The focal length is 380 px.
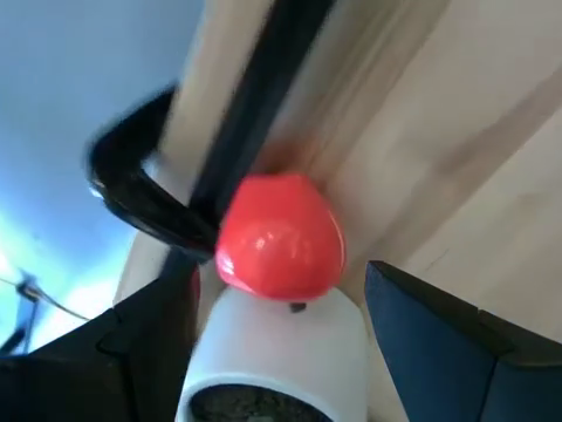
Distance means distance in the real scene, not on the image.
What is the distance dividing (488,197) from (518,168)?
0.017m

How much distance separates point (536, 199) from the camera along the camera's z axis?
0.174m

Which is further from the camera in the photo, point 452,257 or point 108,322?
point 452,257

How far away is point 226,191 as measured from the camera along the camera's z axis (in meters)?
0.182

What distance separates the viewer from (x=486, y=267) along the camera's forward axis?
19.7 cm

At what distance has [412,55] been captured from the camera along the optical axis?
0.152 metres

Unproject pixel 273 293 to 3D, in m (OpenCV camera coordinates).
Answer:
(-0.004, 0.035, 0.162)

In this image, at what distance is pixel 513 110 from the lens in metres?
0.156

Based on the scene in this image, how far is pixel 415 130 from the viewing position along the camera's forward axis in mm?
168

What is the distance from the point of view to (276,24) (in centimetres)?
14.1

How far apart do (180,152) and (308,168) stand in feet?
0.220

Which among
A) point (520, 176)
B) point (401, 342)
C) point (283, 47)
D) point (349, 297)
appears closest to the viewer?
point (401, 342)

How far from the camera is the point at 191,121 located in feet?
0.608

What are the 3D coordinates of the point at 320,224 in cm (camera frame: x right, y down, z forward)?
(1.6, 0.6, 15.9)

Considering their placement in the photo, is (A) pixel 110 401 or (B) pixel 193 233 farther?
(B) pixel 193 233

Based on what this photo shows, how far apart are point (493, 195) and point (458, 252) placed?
35 mm

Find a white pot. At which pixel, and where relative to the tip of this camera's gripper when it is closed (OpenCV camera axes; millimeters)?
(271, 359), offset (-8, 47, 61)

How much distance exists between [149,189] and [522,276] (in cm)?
19.0

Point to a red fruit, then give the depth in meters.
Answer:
[280, 238], 0.155 meters
